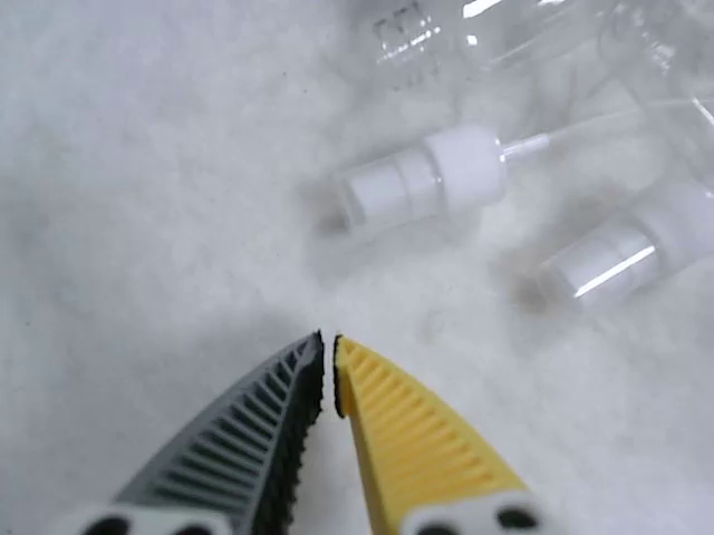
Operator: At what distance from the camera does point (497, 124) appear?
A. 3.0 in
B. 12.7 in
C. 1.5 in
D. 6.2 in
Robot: D. 6.2 in
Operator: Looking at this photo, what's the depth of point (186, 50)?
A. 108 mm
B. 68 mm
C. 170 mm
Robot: C. 170 mm
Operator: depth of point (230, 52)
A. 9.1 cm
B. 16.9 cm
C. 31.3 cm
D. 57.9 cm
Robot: B. 16.9 cm
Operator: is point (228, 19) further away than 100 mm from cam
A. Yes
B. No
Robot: A. Yes
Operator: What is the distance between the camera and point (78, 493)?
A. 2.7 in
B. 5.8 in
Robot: B. 5.8 in
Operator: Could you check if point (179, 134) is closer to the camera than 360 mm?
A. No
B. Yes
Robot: B. Yes
